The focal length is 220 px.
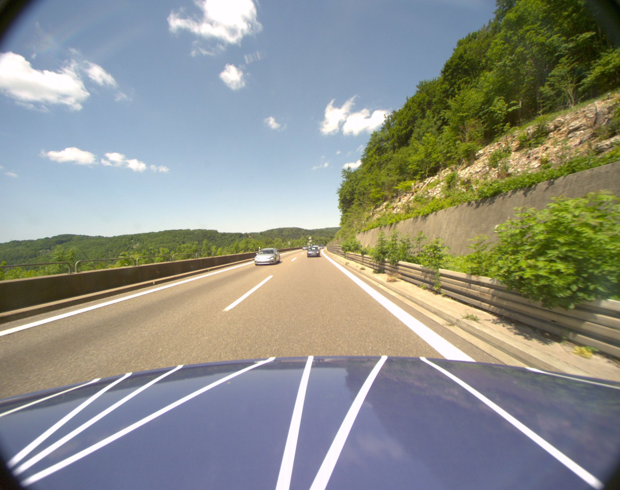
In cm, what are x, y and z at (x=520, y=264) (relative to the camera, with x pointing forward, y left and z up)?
(351, -337, -27)

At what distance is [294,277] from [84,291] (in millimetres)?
7897

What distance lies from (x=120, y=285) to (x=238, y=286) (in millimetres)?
4429

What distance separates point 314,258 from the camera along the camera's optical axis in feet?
84.5

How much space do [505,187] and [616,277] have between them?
6.25 meters

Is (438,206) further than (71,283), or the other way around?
(438,206)

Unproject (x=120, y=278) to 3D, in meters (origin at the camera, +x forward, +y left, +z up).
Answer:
(8.60, 7.52, -1.24)

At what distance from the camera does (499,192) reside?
639cm

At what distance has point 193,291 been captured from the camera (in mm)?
8629

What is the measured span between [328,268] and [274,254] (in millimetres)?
6322

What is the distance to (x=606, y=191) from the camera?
4028 mm

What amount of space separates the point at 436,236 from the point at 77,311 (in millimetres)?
12619

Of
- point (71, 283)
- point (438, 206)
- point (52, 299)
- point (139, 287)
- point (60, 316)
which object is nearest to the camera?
point (60, 316)

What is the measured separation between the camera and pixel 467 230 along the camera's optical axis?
24.4 feet

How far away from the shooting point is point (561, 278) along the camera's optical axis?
257cm

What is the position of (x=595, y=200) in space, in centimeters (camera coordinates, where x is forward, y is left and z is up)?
(414, -541, 89)

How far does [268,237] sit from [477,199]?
74584mm

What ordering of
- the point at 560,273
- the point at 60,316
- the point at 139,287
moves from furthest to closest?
1. the point at 139,287
2. the point at 60,316
3. the point at 560,273

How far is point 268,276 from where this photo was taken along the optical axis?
12329mm

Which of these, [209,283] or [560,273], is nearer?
[560,273]

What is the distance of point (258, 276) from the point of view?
486 inches

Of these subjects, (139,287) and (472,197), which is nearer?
(472,197)

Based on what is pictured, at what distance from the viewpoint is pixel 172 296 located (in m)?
7.97
